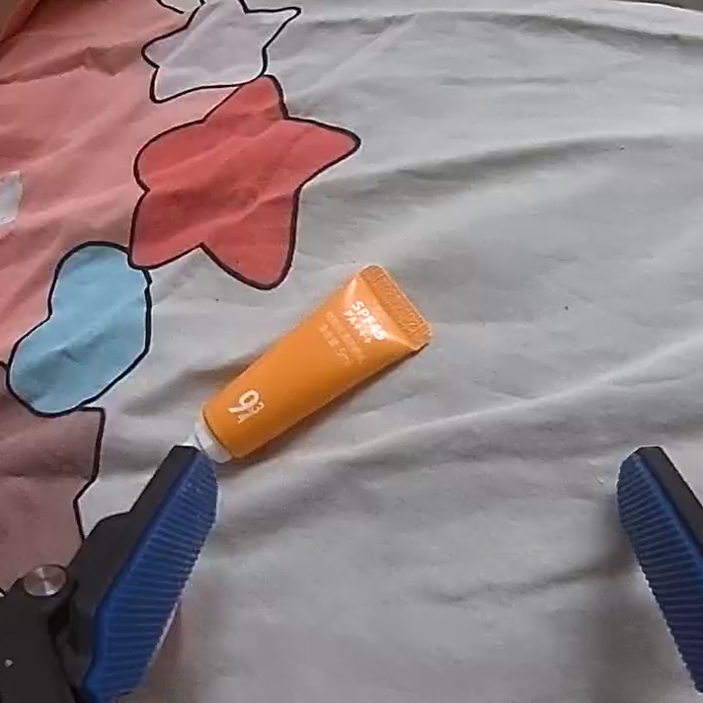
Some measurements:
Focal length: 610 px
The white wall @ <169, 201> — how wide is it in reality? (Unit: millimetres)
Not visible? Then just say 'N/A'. N/A
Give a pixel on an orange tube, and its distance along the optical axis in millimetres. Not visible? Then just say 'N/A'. <314, 367>, 139 millimeters
